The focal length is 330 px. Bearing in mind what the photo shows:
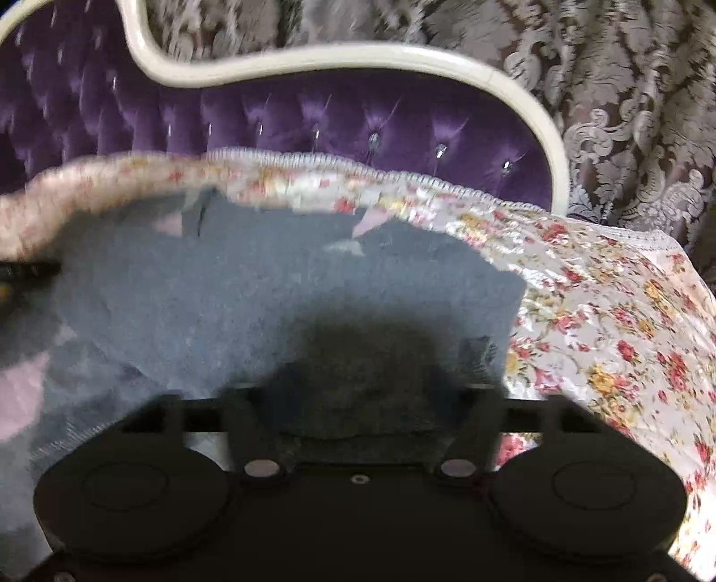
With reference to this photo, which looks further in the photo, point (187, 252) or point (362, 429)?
point (187, 252)

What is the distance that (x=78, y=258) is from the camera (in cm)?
20.8

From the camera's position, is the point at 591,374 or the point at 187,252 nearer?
the point at 591,374

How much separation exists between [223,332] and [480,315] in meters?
0.152

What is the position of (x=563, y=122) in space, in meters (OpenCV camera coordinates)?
(0.301, -0.259, 0.389)

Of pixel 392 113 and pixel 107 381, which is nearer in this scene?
pixel 107 381

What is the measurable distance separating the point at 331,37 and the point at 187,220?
35.1 cm

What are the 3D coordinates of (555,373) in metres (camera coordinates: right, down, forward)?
(0.120, 0.049, 0.181)

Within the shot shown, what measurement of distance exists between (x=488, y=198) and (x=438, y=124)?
12.1 centimetres

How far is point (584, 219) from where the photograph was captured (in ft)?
1.512

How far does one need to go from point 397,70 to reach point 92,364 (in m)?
0.465

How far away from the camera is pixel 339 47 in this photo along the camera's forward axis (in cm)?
38.5

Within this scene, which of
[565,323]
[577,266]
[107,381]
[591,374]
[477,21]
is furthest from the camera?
[477,21]

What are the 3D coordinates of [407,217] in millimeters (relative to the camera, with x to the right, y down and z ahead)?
(43, -76, 325)

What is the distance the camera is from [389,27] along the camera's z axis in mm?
354

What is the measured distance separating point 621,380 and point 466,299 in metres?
0.132

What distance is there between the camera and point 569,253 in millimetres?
311

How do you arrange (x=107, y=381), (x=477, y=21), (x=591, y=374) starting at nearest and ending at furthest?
(x=107, y=381), (x=591, y=374), (x=477, y=21)

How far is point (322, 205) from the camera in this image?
325 mm

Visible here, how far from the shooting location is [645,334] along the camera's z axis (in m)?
0.218

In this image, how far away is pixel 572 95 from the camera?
35.5 cm

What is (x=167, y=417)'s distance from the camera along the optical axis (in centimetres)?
7.3

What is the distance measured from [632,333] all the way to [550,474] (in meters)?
0.260
